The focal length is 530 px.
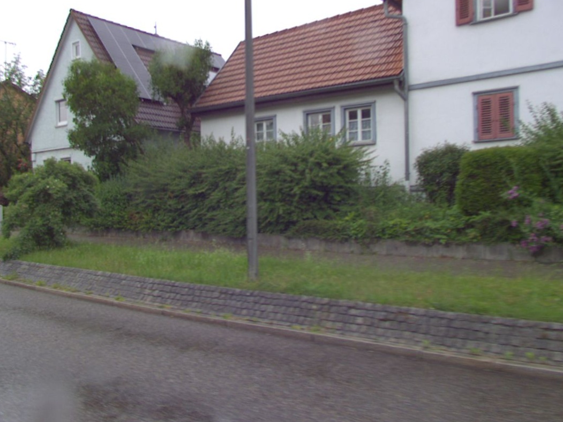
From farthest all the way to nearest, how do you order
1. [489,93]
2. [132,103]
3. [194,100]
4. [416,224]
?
[194,100], [132,103], [489,93], [416,224]

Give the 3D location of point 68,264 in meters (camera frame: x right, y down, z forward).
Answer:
(-3.93, 0.97, 9.56)

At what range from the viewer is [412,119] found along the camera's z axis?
44.0 feet

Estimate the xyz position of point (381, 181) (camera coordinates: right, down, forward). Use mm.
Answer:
(2060, -592, 11412)

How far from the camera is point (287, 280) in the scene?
24.2 ft

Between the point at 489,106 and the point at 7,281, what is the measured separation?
35.4ft

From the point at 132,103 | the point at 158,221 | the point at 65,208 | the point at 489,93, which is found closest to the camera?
the point at 65,208

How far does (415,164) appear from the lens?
1339cm

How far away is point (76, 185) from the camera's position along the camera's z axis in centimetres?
1202

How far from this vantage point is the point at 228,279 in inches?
296

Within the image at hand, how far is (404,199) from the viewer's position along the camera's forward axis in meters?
12.1

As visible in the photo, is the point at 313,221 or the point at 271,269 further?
the point at 313,221

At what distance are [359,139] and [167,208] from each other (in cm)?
540

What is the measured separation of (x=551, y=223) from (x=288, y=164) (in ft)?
17.6

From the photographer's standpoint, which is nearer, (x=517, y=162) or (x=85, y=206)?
(x=517, y=162)

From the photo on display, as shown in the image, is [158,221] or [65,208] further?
[158,221]

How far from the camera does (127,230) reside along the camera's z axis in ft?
49.4

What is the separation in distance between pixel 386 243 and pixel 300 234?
1935 mm

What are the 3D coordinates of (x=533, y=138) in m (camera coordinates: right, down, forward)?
(4.70, -1.32, 10.55)

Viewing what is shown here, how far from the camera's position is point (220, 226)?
1294cm

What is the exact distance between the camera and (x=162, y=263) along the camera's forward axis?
8.97 metres

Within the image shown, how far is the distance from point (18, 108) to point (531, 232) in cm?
2714

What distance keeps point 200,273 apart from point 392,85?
770 cm
